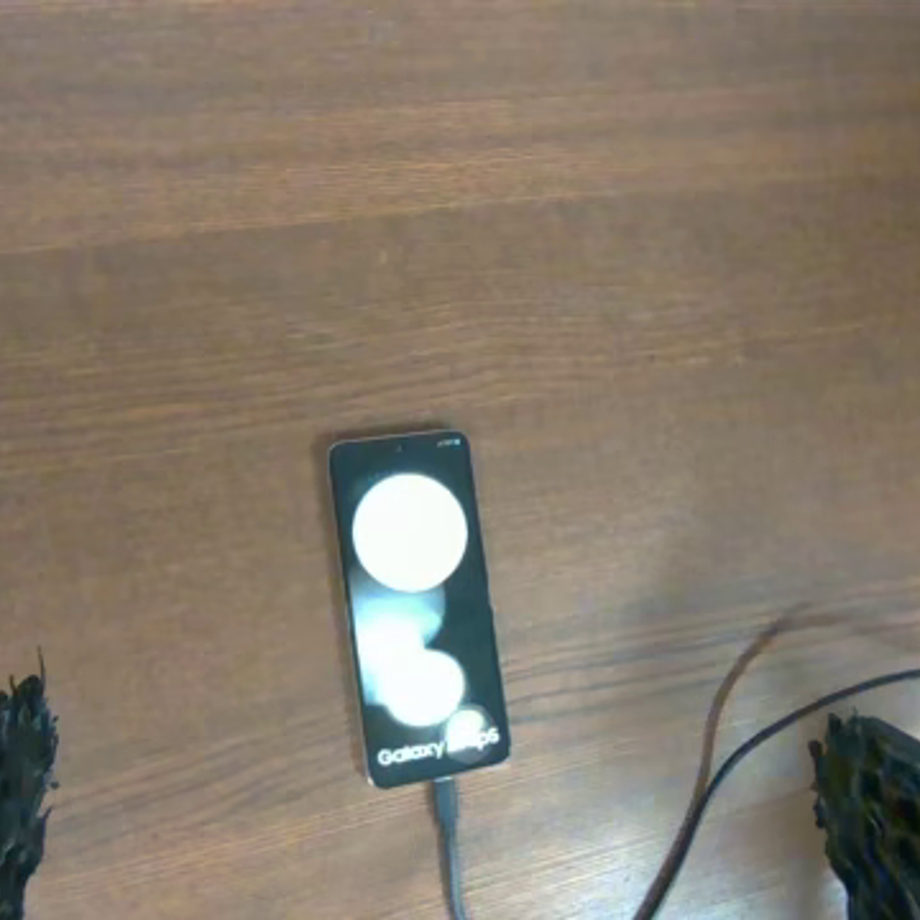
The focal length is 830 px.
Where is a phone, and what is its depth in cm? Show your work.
Location: (402, 476)
Endpoints: (399, 439), (441, 776)
Apparent span = √((441 - 399)² + (776 - 439)²) = 340 px
Physical span ≈ 16.3 cm
Depth = focal length · physical span / apparent span = 830 · 16.3 / 340 = 39.8 cm
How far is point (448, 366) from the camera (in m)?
0.429
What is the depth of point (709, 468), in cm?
45.7
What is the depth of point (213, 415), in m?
0.397
